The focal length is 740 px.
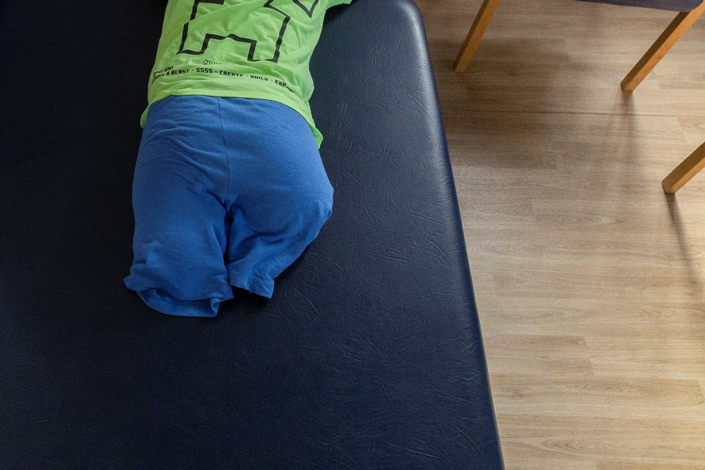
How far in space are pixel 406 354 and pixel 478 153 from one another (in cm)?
96

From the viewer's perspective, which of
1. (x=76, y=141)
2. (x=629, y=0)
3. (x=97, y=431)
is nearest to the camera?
(x=97, y=431)

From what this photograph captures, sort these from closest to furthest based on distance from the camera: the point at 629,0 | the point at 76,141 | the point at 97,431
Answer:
the point at 97,431 → the point at 76,141 → the point at 629,0

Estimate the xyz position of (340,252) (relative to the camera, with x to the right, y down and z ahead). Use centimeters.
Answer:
(-3, 3, 142)

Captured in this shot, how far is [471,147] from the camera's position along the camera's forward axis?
2.17 metres

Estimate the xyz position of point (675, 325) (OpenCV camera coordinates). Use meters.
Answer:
(0.75, 0.21, 2.01)

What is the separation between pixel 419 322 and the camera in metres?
1.38

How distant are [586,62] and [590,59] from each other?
25 mm

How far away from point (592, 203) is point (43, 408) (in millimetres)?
1535

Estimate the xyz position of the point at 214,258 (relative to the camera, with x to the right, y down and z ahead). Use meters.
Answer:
(-0.25, 0.04, 1.30)

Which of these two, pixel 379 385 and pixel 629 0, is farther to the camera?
pixel 629 0

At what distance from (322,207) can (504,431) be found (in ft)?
2.46

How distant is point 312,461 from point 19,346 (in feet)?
1.76

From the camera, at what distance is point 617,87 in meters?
2.38

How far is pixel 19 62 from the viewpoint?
1.52 m

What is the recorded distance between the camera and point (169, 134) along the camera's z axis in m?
1.35

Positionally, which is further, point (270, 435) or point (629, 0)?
point (629, 0)

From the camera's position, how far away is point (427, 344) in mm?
1361

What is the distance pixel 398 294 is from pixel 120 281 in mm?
510

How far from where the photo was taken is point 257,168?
4.38 ft

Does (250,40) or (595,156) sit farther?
(595,156)

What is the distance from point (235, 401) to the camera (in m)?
1.24

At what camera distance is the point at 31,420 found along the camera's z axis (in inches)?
45.7
